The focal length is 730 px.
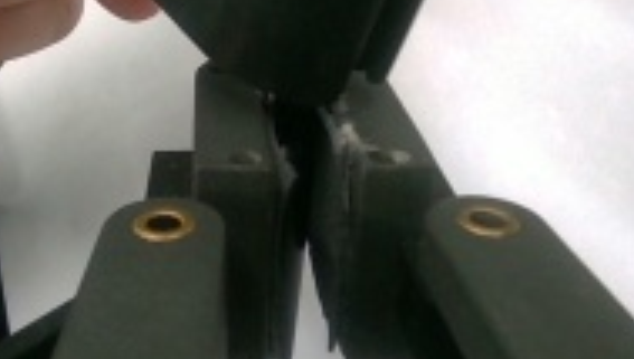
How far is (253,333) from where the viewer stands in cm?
8.7

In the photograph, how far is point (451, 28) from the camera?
217mm

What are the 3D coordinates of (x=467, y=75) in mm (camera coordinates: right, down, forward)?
(41, -29, 204)

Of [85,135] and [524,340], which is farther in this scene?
[85,135]

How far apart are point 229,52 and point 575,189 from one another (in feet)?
0.397

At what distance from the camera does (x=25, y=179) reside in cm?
30.7

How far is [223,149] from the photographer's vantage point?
0.082 meters

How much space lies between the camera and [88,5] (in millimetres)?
360

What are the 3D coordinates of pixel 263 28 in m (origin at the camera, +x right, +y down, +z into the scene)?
(-0.005, -0.014, 0.068)

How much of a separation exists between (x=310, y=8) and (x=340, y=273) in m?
0.032

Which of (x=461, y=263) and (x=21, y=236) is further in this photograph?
(x=21, y=236)

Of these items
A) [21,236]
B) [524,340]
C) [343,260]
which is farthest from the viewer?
[21,236]

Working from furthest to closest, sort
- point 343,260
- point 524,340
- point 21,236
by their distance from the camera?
point 21,236 → point 343,260 → point 524,340

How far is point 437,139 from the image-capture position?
0.652 ft

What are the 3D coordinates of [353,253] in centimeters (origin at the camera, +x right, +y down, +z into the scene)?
(0.4, 0.8, 8.3)

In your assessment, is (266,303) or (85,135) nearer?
(266,303)

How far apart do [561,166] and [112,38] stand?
0.224 m

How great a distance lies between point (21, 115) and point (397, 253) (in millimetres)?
299

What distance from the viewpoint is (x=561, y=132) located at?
0.592 ft

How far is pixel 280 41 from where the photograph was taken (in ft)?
0.223

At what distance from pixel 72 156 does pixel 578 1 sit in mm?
200

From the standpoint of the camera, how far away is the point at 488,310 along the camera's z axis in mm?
65
